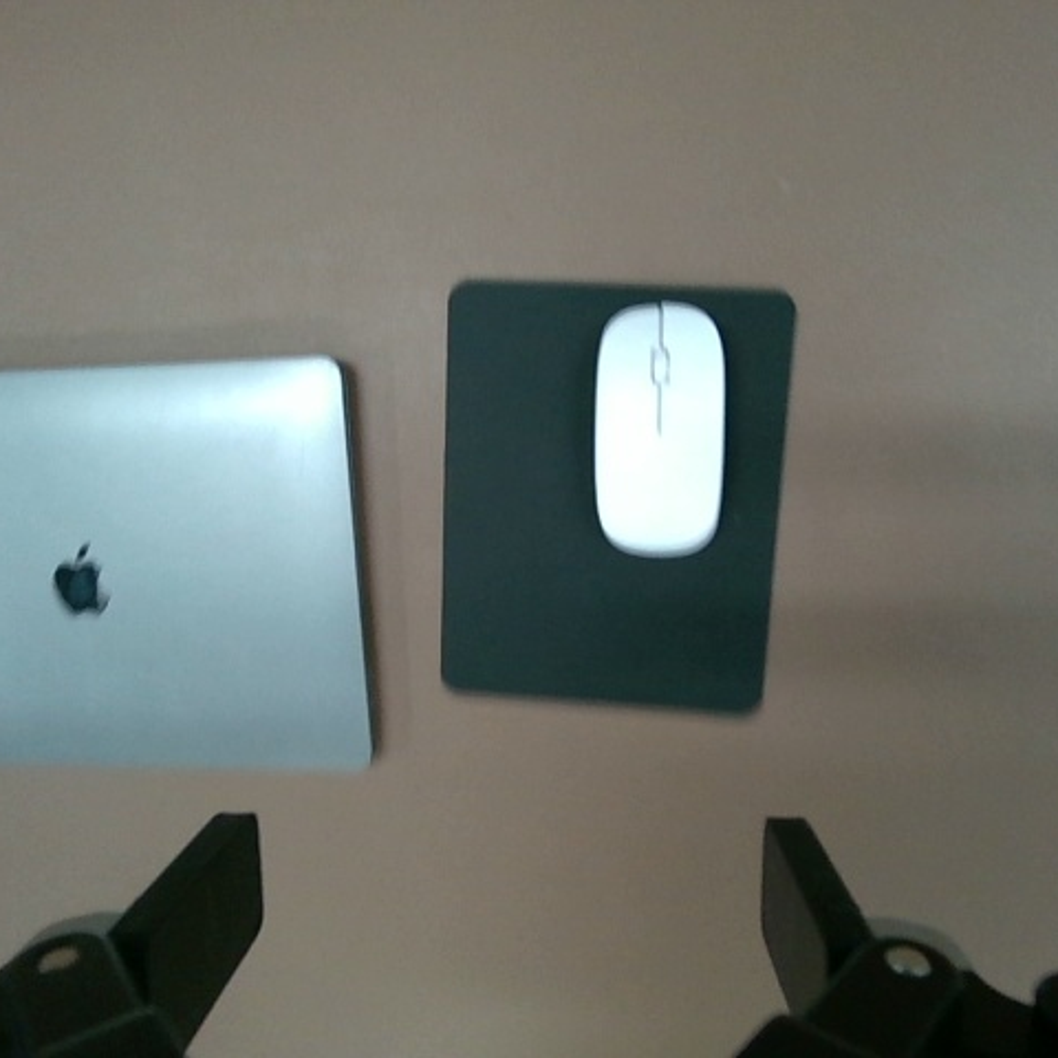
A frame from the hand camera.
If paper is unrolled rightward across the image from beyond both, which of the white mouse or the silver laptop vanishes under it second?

the white mouse

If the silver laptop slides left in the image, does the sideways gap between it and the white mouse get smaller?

no

